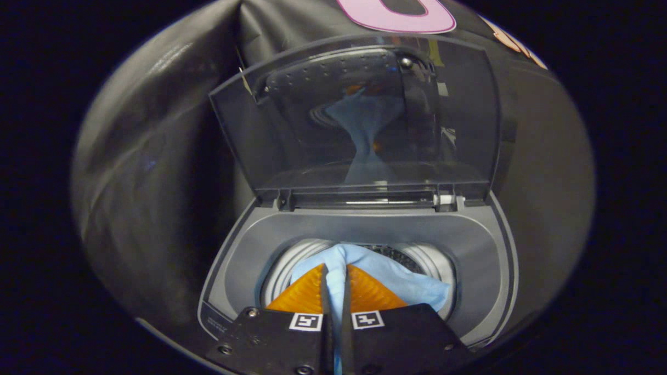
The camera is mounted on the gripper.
Q1. the spot at (194, 163) vs the lid @ (289, 132), which is further away
A1. spot at (194, 163)

Q2. Depth reading at the spot at (238, 89), in inches? Round it. Digits only.
A2. 7

Q3. Depth to the spot at (268, 126), please. Report lengths in inches. Round it. Digits only.
A3. 8

Q4. Tell me the distance from the viewpoint to the spot at (364, 130). Report lengths in inches. Round it. Digits only.
A4. 7

Q5. Is the spot at (406, 162) out past 10 inches from the camera? (yes/no)
A5. no

Q6. What's the depth of the spot at (424, 93) in this frame, in inches? Round it. Digits only.
A6. 6

Q7. What's the depth of the spot at (194, 187) in this frame, in inches? Round it. Digits only.
A7. 10

